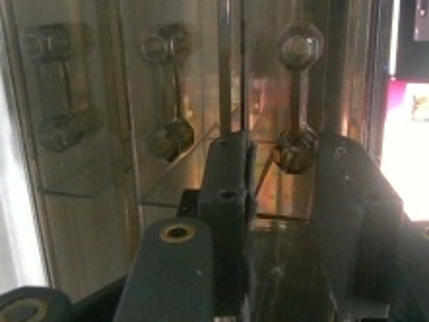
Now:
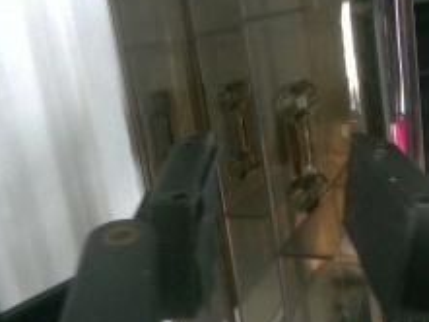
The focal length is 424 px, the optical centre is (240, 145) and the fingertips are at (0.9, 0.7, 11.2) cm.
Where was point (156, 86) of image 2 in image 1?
[48, 14]
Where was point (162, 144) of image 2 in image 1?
[53, 100]
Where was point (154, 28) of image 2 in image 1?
out of view
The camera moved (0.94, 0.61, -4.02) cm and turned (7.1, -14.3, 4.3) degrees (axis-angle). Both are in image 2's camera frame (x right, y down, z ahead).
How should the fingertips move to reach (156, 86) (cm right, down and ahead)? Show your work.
In image 1: (48, 14)
Lens distortion: small
Without the rotation = (48, 14) rotated by (-7.1, 14.3, -4.3) degrees = (162, 87)
Shift in x = 162 − 156 = 6 px, too small to triangulate
Depth ≈ 17.0 cm
Right of the camera = (x − centre x) × depth ÷ focal length = (156 − 240) × 17.0 ÷ 424 = -3.4 cm
Down from the camera = (y − centre y) × depth ÷ focal length = (86 − 145) × 17.0 ÷ 424 = -2.4 cm
Offset = (right, down, depth) − fingertips = (-3.4, -2.4, 17.0) − (0.9, 0.7, 11.2) = (-4.3, -3.1, 5.8) cm
Would closing now pinch that exact spot? no
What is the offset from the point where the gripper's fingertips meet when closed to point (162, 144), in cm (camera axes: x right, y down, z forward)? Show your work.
In image 1: (53, 100)
Lens distortion: small
Without the rotation = (53, 100) rotated by (-7.1, 14.3, -4.3) degrees = (169, 164)
Shift in y = 164 − 144 = 20 px
Pixels from centre = 164 − 145 = 19 px
Depth = (focal length × move down − pixels from centre × move ahead) ÷ shift = (424 × 0.61 − 19 × (-4.02)) ÷ 20 = (258.64 − (-76.38)) ÷ 20 = 335.02 ÷ 20 = 16.8 cm
Right of the camera = (x − centre x) × depth ÷ focal length = (162 − 240) × 16.8 ÷ 424 = -3.1 cm
Down from the camera = (y − centre y) × depth ÷ focal length = (144 − 145) × 16.8 ÷ 424 = 0.0 cm
Offset = (right, down, depth) − fingertips = (-3.1, 0.0, 16.8) − (0.9, 0.7, 11.2) = (-4.0, -0.7, 5.6) cm
Would closing now pinch that exact spot? no
